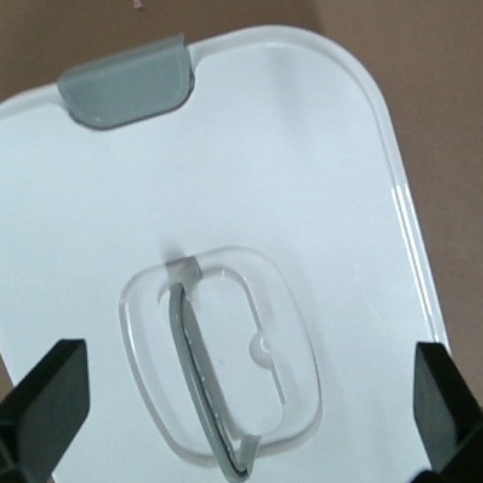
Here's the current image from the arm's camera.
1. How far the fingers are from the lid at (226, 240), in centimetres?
12.4 cm
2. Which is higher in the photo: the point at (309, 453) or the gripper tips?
the gripper tips
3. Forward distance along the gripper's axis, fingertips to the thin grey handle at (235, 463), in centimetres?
10.7 cm
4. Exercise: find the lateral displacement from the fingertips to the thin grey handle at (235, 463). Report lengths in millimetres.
left by 16 mm
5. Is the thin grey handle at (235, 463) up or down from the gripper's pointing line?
down
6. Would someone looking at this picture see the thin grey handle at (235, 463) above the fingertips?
no
